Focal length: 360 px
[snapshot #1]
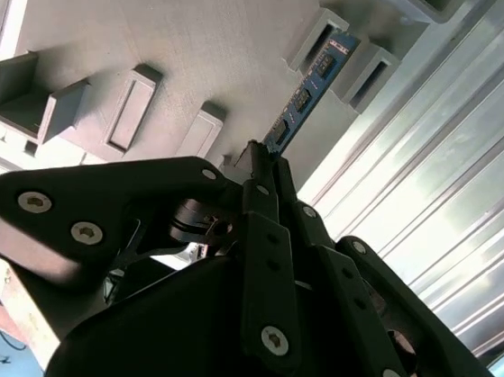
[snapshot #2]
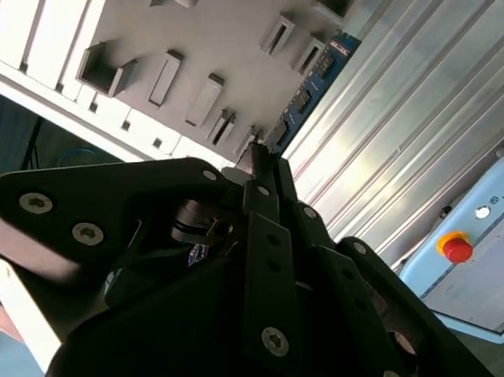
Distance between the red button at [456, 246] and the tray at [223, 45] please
The distance is about 33.6 cm.
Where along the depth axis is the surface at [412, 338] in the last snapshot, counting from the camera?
Around 10.2 cm.
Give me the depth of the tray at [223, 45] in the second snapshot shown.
I'd estimate 35.2 cm.
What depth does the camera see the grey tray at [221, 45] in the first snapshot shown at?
Around 21.4 cm.
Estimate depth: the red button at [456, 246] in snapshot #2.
About 40.7 cm.
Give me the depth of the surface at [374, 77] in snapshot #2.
About 37.3 cm.
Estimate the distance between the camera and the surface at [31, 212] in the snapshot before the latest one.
That's 7.2 cm.
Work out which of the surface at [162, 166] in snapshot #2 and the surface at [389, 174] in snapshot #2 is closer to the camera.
The surface at [162, 166] in snapshot #2 is closer.
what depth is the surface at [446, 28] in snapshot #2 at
34.9 cm from the camera.
